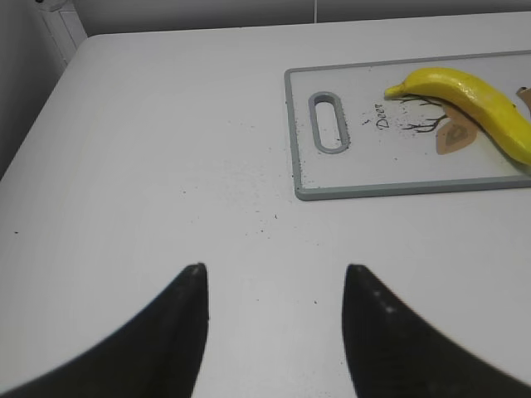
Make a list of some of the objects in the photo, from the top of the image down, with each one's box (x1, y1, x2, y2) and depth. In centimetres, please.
white cutting board: [285, 52, 531, 200], 45.0 cm
yellow banana: [385, 67, 531, 165], 43.9 cm

